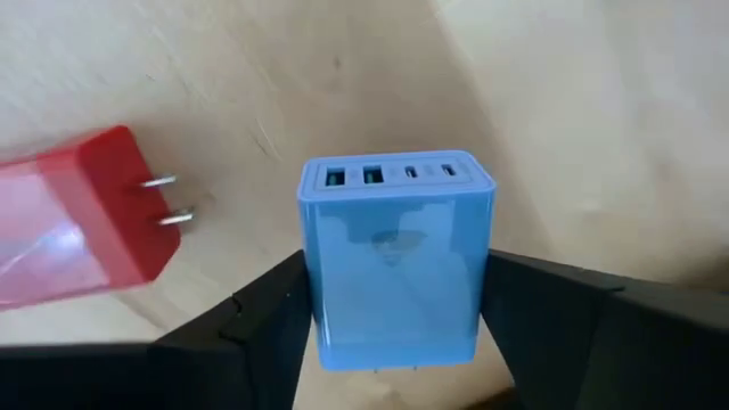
**By how much, and which way, is the red charger seen at column 74, row 216 off to the side of the gripper? No need to be exact. Spell it out.**
Left by three inches

**For the tool to point directly at the red charger seen at column 74, row 216, does it move up or down in the camera picture?**
Up

**Is 0.3 inches more than the distance from the fingertips to the blue charger seen at column 394, row 261?**
No

